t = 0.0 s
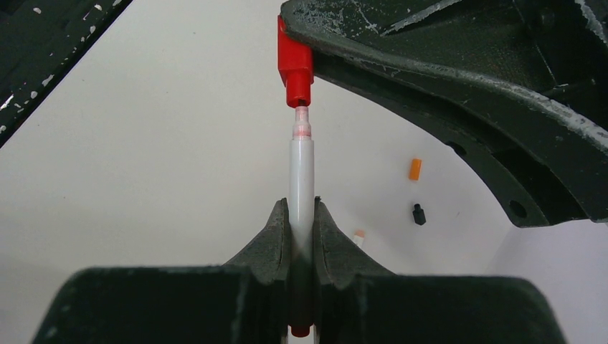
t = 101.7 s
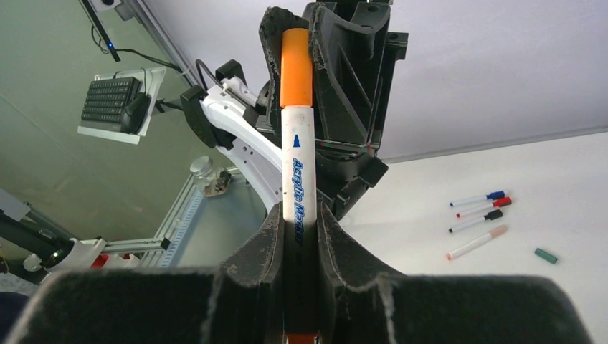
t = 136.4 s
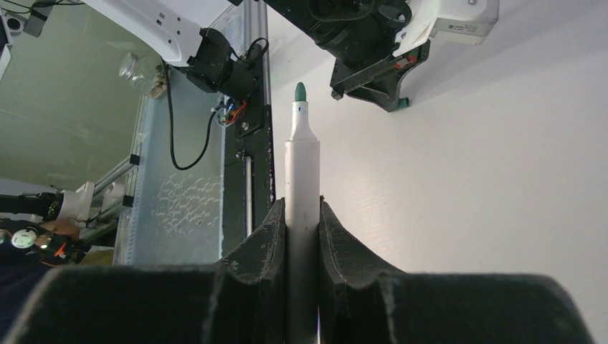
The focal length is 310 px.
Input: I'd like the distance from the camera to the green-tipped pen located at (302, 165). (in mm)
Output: Somewhere near 104 millimetres.
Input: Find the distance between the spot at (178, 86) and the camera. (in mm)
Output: Approximately 834 millimetres.
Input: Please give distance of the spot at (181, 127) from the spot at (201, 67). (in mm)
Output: Estimated: 305 millimetres.
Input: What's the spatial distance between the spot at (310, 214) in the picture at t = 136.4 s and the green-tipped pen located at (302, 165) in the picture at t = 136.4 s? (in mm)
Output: About 17 millimetres, straight-line.
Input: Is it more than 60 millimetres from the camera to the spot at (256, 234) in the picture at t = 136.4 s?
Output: yes
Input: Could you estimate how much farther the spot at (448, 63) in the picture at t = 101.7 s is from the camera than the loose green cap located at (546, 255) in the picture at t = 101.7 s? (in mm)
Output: That's about 149 millimetres.
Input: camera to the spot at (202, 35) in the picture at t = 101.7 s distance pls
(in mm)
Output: About 719 millimetres from the camera.
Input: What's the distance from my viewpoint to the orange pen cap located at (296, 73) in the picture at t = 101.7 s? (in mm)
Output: It's about 122 millimetres away.
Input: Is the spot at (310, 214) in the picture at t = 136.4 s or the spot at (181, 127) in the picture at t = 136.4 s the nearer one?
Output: The spot at (310, 214) in the picture at t = 136.4 s is nearer the lens.
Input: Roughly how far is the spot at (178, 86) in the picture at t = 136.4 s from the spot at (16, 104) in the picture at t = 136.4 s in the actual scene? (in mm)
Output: The distance is about 1129 millimetres.
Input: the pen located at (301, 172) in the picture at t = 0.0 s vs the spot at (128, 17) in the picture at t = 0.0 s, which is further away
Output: The spot at (128, 17) in the picture at t = 0.0 s lies farther out.
